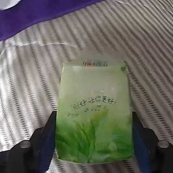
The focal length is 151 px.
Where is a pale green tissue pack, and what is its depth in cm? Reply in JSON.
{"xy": [93, 115], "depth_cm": 10.0}
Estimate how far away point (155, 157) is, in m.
0.065
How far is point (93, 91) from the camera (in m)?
0.107
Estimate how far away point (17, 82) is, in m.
0.136
